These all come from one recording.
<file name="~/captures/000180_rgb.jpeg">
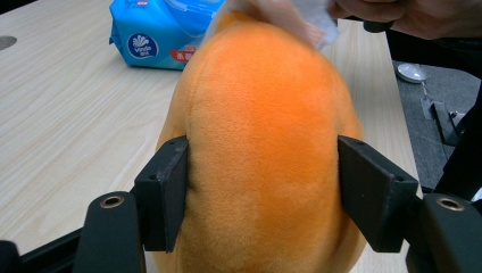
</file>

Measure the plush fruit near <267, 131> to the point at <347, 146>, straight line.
3.0cm
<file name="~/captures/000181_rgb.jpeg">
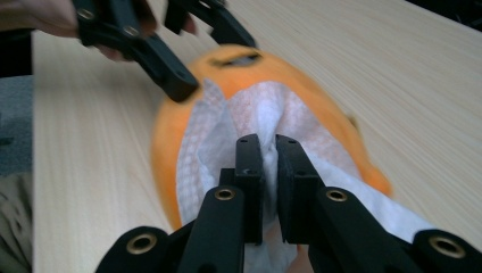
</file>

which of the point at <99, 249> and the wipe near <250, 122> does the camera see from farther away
The point at <99, 249>
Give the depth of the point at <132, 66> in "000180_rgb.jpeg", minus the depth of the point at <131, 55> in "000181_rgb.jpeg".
16.0cm
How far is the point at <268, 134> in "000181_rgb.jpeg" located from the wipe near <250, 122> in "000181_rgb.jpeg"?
1.2cm
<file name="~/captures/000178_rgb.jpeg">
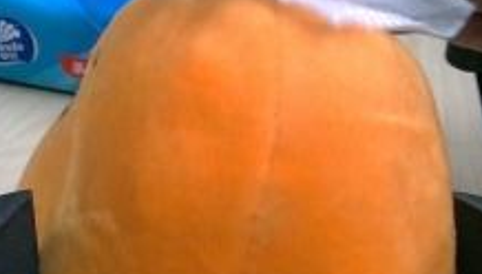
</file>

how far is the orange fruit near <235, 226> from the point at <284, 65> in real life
2.7cm
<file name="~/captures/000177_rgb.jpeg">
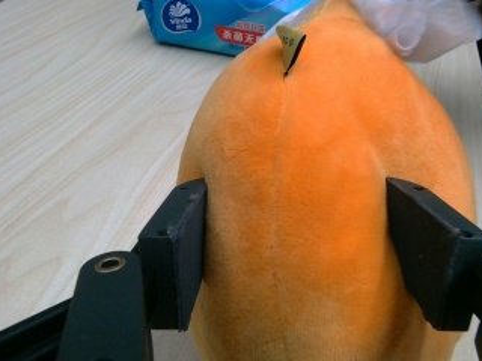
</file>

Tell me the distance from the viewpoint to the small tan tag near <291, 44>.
9.4cm
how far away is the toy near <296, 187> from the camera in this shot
8.3cm
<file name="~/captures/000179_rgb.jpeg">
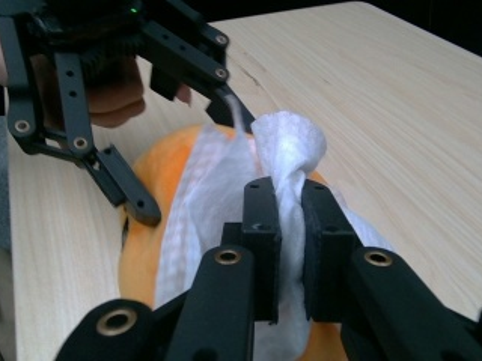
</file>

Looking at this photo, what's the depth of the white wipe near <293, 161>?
10.9cm
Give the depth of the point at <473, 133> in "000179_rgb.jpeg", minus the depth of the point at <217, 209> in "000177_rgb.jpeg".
24.5cm
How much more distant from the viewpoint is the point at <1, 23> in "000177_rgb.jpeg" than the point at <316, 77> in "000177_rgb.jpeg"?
23.2cm
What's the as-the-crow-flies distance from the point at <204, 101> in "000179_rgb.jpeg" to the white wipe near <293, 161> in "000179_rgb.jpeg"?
27.0cm
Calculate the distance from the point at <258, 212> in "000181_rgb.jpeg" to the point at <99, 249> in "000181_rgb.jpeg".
14.2cm
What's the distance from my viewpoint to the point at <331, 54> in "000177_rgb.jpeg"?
9.9cm
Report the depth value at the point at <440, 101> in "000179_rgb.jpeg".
37.5cm
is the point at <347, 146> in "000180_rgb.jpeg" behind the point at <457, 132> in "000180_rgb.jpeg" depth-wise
Nope
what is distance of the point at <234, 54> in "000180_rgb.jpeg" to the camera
9.2cm
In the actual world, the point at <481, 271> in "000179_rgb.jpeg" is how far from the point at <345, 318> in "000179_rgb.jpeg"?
20.9cm
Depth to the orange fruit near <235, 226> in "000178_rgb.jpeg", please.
7.2cm
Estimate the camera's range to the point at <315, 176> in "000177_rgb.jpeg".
8.3cm
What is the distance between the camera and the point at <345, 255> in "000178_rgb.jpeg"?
7.4cm
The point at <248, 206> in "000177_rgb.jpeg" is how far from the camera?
8.5cm
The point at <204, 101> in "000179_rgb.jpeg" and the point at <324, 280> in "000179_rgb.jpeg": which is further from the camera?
The point at <204, 101> in "000179_rgb.jpeg"
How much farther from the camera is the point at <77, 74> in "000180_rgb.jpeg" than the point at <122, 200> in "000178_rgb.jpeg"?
21.2cm
